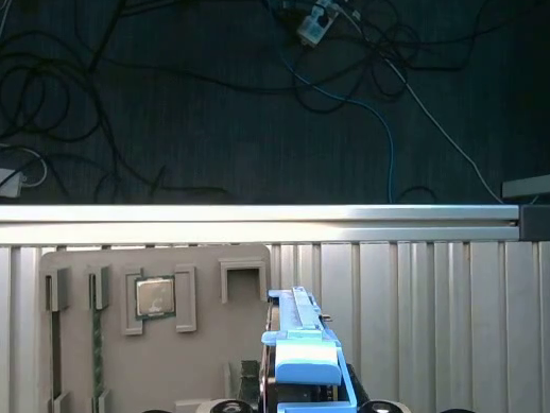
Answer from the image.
what's the real distance the point at column 198, row 181 to the processor chip at pixel column 156, row 296
Give it in centimetres.
85.7 cm
Tell me how far it is between the grey parts tray at pixel column 152, row 340 and the ribbed aluminium table at pixel column 437, row 308. Give it in centimetres.
28.1 cm
From the point at column 88, row 402, how far is the point at column 428, row 115? Give it in centimetres.
122.5 cm
Is the ribbed aluminium table at pixel column 437, row 308 more than 54 cm from where the picture was taken? (Y/N)
N
Which is farther from the spot the photo was taken from, the grey parts tray at pixel column 152, row 340 or the point at column 287, row 305?
the grey parts tray at pixel column 152, row 340
Give me the depth of the processor chip at pixel column 156, row 296. Give it in centimetres.
37.5 cm
How far is the point at column 63, row 118 from me, looking through this camera? Give it in centimetres.
118.1 cm
Taking the point at column 88, row 402 as the reference, how far behind it is the point at column 198, row 181 in depth? Give it in centimetres.
84.9 cm
